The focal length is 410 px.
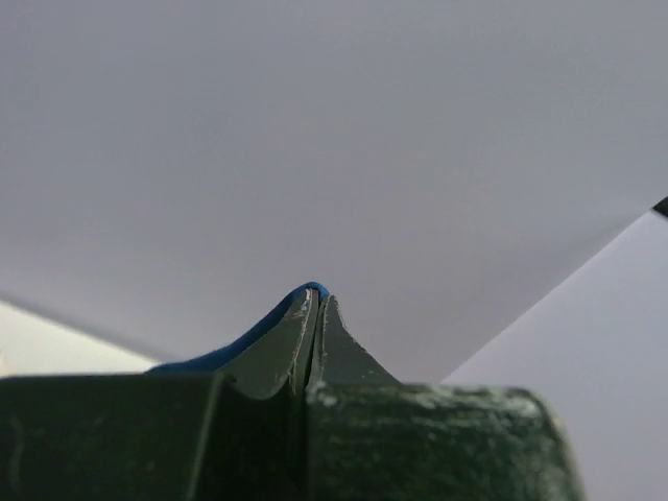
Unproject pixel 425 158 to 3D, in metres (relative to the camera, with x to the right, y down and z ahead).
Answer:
(0.165, -0.171, 0.723)

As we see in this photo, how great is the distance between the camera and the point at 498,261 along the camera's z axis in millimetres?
910

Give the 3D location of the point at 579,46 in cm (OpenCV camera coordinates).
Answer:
(39.5, -33.2, 64.5)

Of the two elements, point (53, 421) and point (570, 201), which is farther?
point (570, 201)

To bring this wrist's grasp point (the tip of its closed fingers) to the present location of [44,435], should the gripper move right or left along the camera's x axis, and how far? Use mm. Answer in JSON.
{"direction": "left", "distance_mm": 16}

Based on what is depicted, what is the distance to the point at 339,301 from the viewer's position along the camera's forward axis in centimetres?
89.2

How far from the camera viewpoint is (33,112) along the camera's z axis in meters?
0.582

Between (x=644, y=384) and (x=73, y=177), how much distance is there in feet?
3.638

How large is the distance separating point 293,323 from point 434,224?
74.2 centimetres

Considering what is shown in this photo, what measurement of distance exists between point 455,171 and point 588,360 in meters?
0.533

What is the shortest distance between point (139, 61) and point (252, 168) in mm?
219

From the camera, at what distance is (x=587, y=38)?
63.9 cm

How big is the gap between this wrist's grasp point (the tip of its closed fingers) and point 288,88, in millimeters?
541

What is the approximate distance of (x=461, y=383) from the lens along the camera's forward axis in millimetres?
1099

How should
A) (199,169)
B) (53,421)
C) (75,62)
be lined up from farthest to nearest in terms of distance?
(199,169)
(75,62)
(53,421)

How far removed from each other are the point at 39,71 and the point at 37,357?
463mm

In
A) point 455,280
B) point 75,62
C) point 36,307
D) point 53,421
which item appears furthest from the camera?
point 455,280

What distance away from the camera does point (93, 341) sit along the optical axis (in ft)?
2.609

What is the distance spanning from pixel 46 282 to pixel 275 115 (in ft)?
1.694

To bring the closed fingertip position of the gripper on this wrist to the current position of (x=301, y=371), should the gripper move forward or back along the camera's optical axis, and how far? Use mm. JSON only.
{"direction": "back", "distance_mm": 69}

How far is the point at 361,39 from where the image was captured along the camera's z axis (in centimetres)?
58.9

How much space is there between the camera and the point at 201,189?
690 millimetres

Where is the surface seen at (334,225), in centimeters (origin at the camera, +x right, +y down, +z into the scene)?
(0.5, -5.5, 77.6)

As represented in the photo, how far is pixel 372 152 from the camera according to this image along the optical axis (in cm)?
70.1

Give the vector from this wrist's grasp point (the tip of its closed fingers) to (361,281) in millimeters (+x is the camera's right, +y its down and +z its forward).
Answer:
(68, 38, 721)

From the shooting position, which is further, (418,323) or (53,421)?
(418,323)

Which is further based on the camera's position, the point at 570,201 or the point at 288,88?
the point at 570,201
